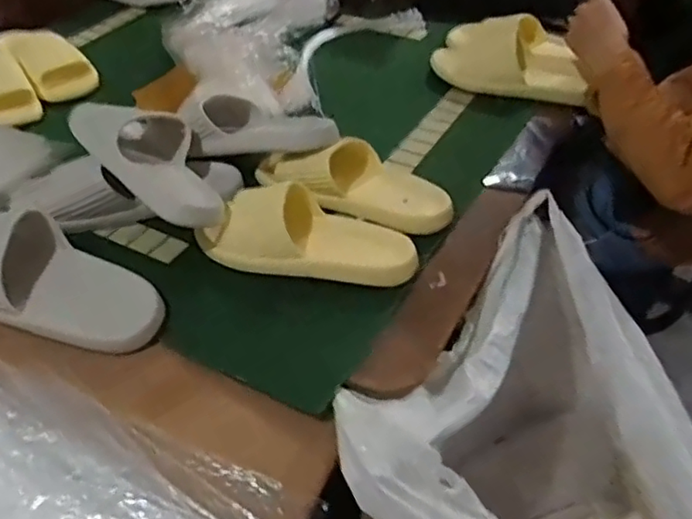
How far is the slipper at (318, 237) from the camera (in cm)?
65.1
